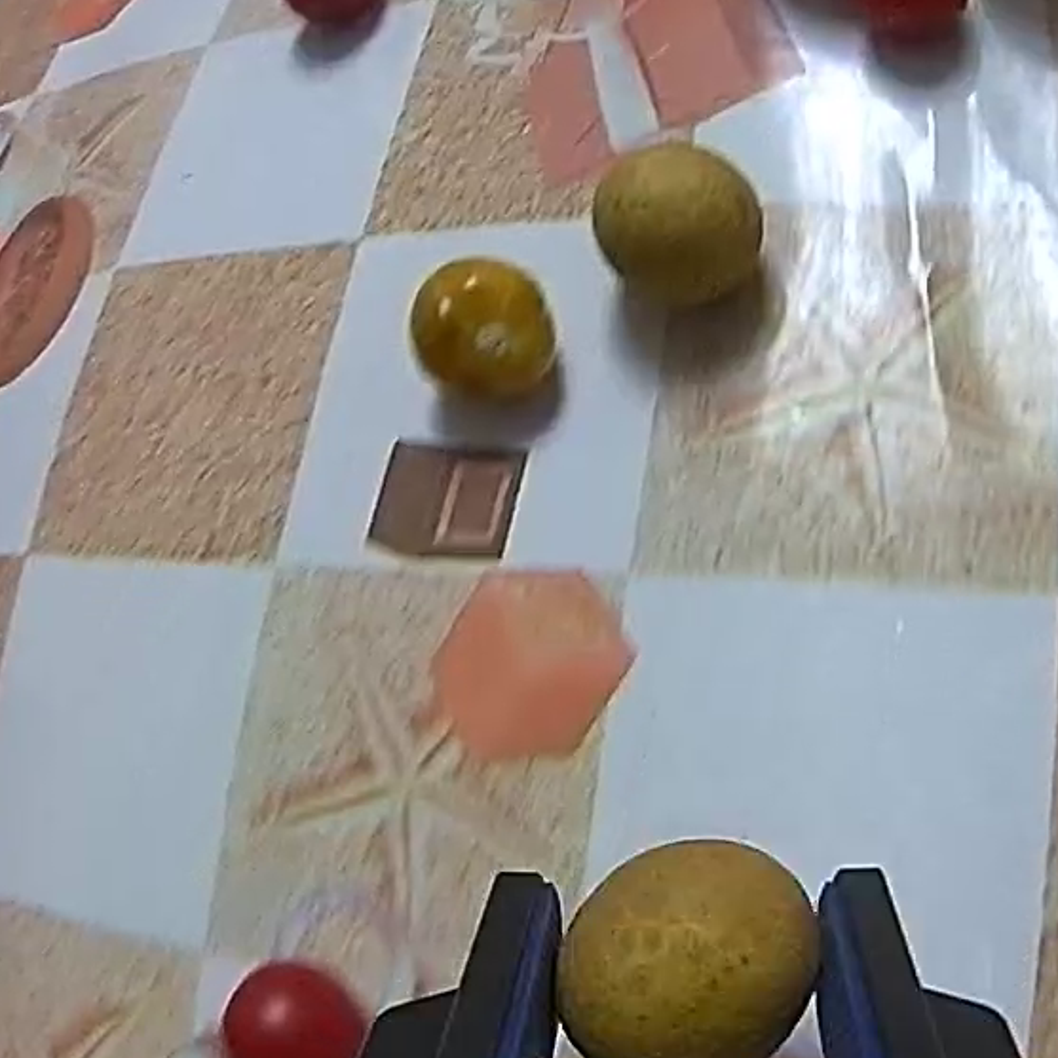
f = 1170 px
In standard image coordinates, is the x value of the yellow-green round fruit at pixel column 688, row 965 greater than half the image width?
yes

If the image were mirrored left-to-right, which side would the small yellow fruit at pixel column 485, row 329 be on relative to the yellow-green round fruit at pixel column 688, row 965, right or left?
right

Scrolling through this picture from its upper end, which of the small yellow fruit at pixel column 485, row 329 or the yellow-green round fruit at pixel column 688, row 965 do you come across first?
the small yellow fruit

